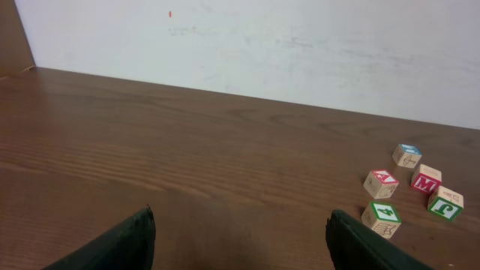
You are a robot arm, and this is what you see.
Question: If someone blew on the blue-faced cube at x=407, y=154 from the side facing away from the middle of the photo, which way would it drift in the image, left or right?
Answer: left

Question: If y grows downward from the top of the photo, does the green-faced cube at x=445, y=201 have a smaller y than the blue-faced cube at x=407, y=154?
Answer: no

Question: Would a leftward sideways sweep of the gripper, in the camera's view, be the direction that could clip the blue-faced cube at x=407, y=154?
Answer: no

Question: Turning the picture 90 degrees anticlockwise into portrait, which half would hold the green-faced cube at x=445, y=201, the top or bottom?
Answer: top

